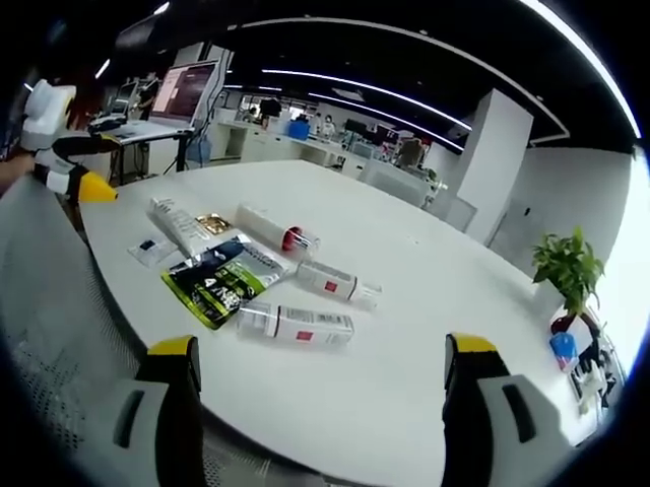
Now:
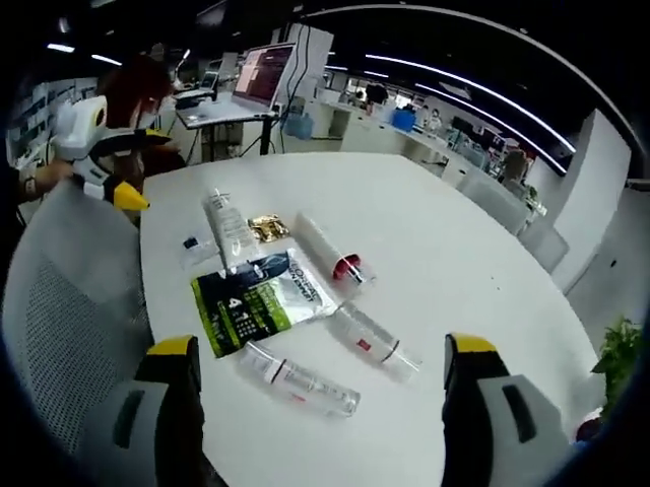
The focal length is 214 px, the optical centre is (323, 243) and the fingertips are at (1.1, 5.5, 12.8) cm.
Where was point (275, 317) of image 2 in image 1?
[251, 283]
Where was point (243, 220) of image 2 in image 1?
[192, 218]
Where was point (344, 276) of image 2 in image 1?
[292, 245]
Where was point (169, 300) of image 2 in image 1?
[143, 297]
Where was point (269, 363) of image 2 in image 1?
[267, 317]
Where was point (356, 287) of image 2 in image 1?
[305, 251]
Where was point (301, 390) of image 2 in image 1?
[306, 325]
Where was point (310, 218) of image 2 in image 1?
[249, 208]
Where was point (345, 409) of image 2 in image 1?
[346, 329]
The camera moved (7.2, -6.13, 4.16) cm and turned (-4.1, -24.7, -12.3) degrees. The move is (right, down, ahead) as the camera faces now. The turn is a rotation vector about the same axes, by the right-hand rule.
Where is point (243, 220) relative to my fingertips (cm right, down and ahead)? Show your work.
Match in image 1: (192, 218)
Lens distortion: too large to triangulate
Depth by eye ≈ 32.3 cm
Right of the camera ≈ -12.7 cm
Down from the camera ≈ -3.6 cm
Offset = (right, down, depth) - fingertips = (-12.7, -3.6, 32.3) - (1.1, 5.5, 12.8) = (-13.8, -9.1, 19.5) cm
Between the fingers? no
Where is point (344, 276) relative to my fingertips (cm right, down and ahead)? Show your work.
Match in image 1: (292, 245)
Lens distortion: small
Corrected for the turn = (292, 245) rotated by (4.1, 24.7, 12.3) degrees = (388, 233)
Disparity in x = 388 - 344 = 44 px
Pixels from centre = 388 - 323 = 65 px
Depth = (focal length · move right - pixels from centre · move ahead) / disparity = (214 · 7.2 - 65 · 4.16) / 44 = (1540.8 - 270.4) / 44 = 1270.4 / 44 = 28.9 cm
Right of the camera ≈ 3.0 cm
Down from the camera ≈ 4.5 cm
Offset = (right, down, depth) - fingertips = (3.0, 4.5, 28.9) - (1.1, 5.5, 12.8) = (1.9, -1.0, 16.1) cm
Between the fingers? no
